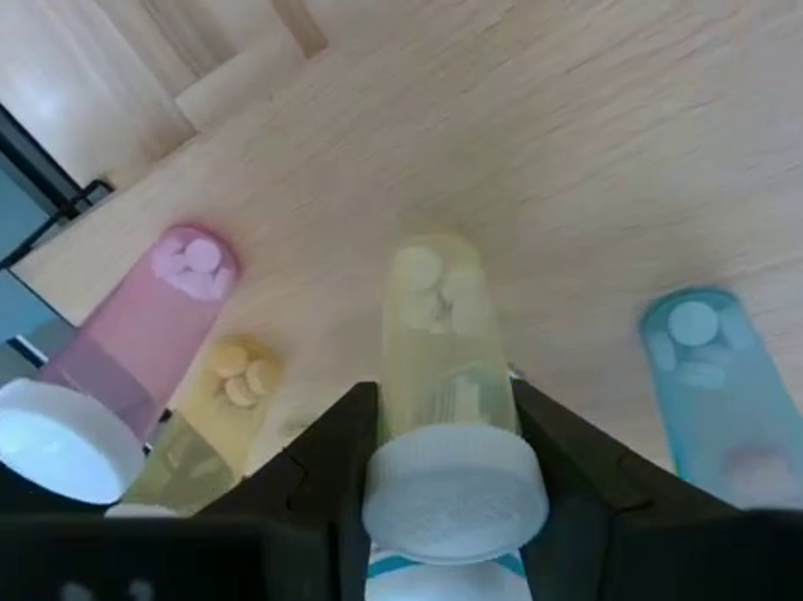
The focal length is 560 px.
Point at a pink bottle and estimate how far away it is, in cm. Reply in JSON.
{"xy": [72, 418], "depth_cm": 9.2}
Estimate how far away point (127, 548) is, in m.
0.04
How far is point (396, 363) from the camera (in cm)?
9.8
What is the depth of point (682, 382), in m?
0.11
